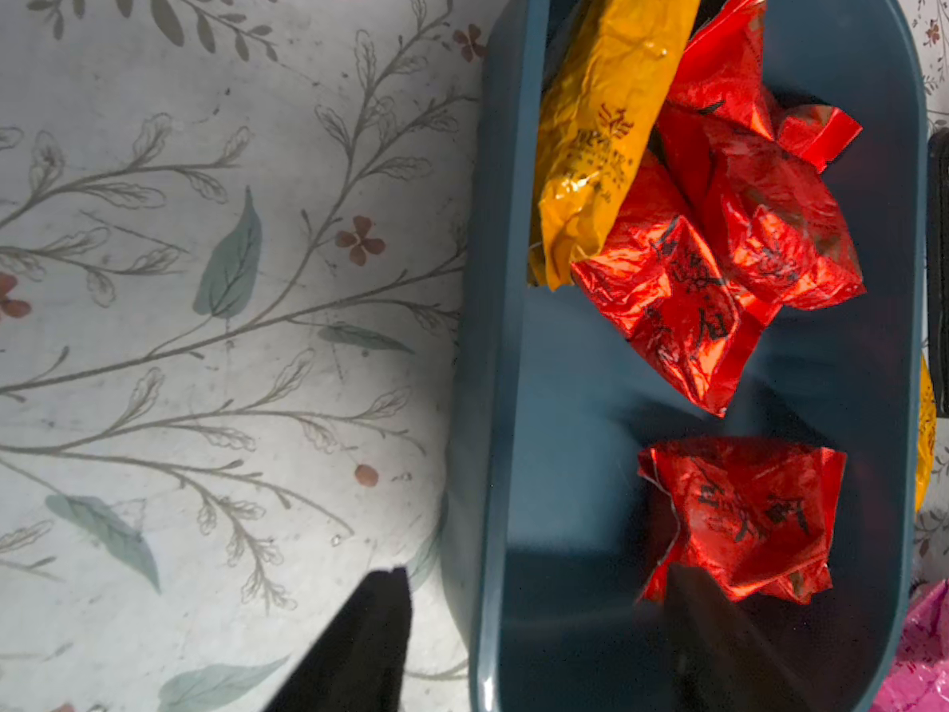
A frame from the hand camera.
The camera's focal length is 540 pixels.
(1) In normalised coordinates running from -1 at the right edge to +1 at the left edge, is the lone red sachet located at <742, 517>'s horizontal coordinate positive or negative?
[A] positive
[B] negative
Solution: B
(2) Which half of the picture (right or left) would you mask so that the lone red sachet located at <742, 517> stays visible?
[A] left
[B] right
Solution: A
